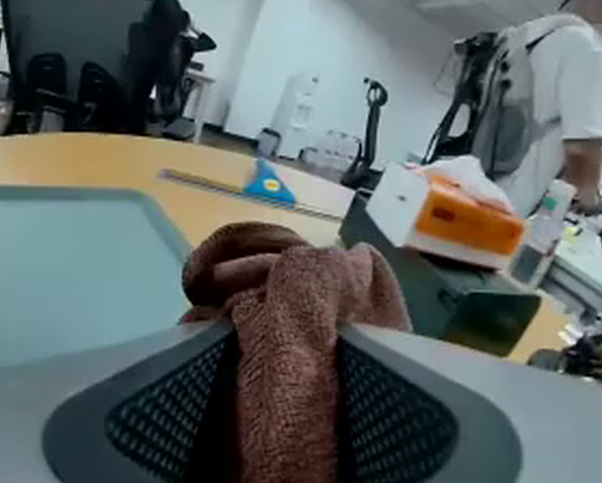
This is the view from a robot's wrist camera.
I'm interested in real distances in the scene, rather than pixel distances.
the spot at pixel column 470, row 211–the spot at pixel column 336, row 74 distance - 4.40 m.
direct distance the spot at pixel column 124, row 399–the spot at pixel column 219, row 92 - 4.25 m.
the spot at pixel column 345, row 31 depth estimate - 3.85 m.
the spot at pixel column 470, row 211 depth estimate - 0.32 m.
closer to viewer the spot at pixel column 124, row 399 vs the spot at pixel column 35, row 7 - The spot at pixel column 124, row 399.
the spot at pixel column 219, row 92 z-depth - 3.74 m.
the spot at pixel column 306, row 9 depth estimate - 3.51 m.
